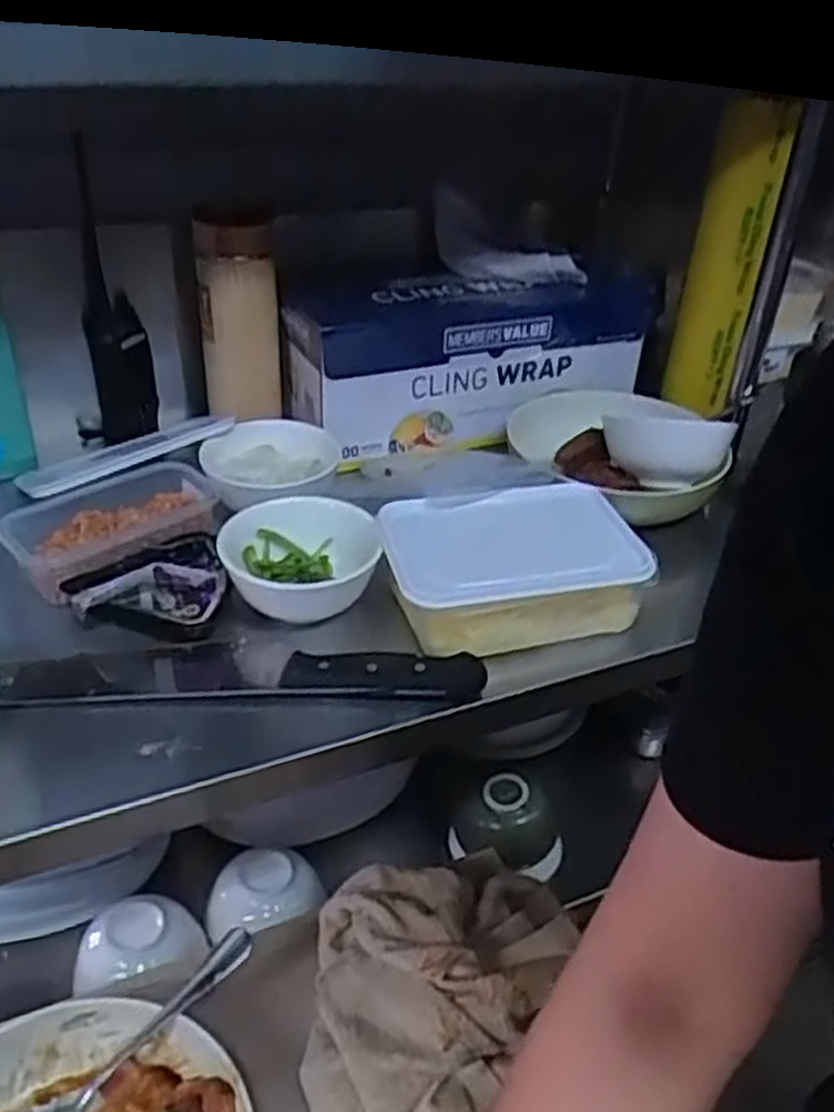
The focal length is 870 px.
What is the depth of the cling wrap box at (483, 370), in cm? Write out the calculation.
Opposite edges: (286, 372), (641, 358)
Real span ≈ 35.8 cm
Span in pixels = √((641 − 286)² + (372 − 358)²) = 355 px
Distance from the camera = focal length × real span ÷ span in pixels = 870 × 35.8 ÷ 355 = 87.7 cm
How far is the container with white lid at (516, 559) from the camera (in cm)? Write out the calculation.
Opposite edges: (393, 588), (656, 557)
Real span ≈ 19.5 cm
Span in pixels = √((656 − 393)² + (588 − 557)²) = 265 px
Distance from the camera = focal length × real span ÷ span in pixels = 870 × 19.5 ÷ 265 = 64.0 cm
